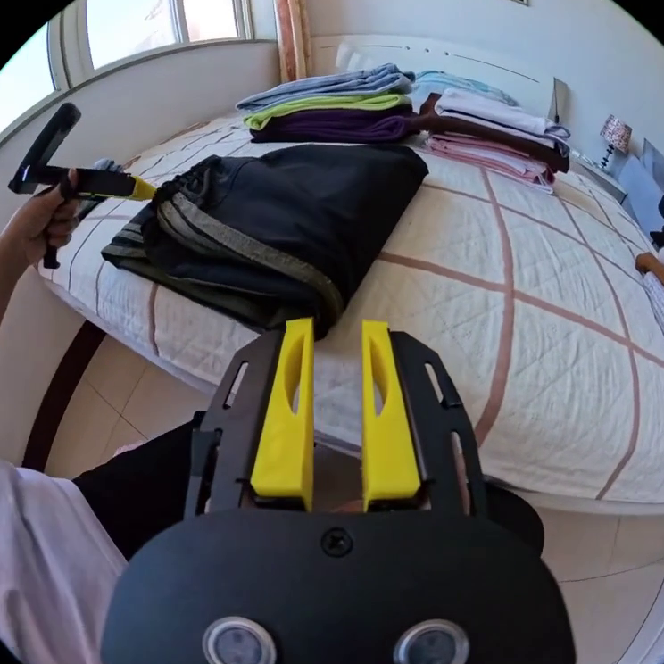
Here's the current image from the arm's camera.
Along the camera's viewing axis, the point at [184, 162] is 0.581 meters out.
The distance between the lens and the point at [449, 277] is 0.246 meters.
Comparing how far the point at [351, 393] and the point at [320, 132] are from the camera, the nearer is the point at [351, 393].
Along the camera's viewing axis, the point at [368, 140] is 0.506 meters out.
